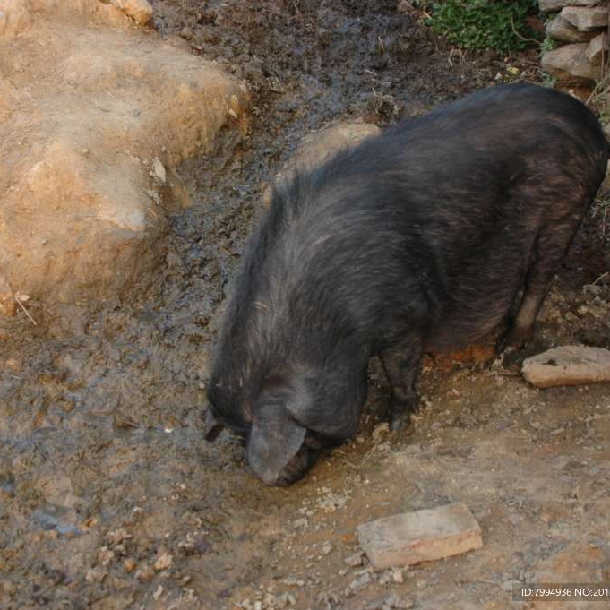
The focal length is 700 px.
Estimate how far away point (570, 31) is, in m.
5.402
